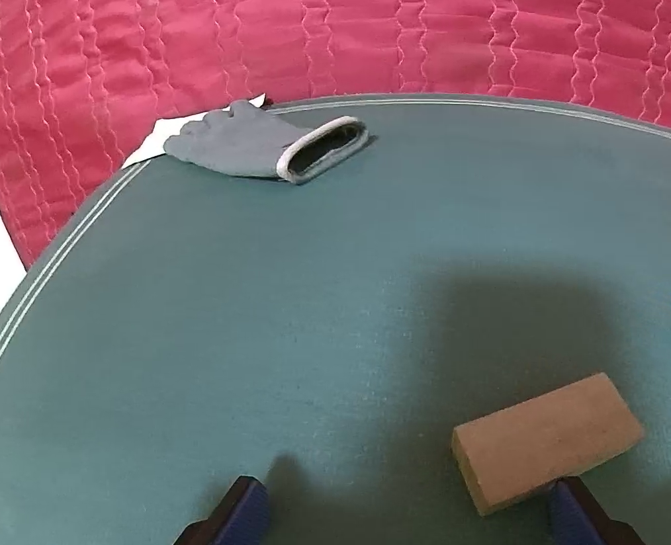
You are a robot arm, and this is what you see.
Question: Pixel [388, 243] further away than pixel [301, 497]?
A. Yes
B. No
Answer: A.

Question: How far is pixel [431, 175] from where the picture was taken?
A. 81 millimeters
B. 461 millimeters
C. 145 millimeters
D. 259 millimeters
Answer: D.

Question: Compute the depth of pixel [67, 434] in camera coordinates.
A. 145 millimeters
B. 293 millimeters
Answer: A.

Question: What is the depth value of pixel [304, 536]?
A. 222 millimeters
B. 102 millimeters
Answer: B.

